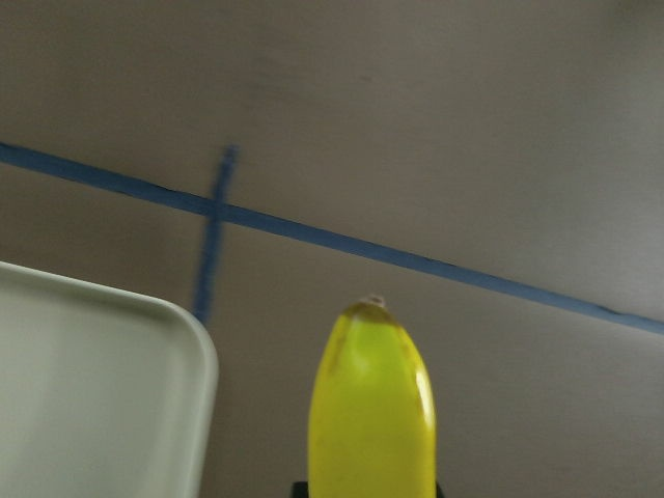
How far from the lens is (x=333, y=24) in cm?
31.8

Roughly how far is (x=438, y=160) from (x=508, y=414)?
0.19 meters

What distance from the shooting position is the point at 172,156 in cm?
26.7

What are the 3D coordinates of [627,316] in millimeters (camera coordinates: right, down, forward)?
(252, 56, 412)

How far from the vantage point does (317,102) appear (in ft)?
1.01

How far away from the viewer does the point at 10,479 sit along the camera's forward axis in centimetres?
22.1

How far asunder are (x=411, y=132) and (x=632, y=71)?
26.7cm

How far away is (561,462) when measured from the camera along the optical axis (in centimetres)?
36.4

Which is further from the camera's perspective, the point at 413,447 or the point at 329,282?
the point at 329,282

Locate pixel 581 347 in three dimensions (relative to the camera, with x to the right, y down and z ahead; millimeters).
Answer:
(199, 76, 385)

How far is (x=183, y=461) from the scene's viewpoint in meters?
0.25

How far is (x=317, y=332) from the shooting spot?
0.960ft

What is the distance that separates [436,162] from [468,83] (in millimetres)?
72

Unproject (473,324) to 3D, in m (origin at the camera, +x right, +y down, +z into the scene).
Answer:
(0.100, 0.051, 0.342)

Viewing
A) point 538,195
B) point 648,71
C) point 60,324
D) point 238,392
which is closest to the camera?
point 60,324

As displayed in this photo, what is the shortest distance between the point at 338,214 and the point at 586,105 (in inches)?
10.35

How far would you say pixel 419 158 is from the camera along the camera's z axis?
337 millimetres

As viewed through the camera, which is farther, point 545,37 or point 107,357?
point 545,37

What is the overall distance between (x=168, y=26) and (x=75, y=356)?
0.608 ft

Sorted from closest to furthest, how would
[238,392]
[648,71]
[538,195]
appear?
[238,392] → [538,195] → [648,71]

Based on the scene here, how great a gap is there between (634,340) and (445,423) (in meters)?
0.21

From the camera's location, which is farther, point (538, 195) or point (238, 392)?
point (538, 195)

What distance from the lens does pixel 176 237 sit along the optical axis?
264mm
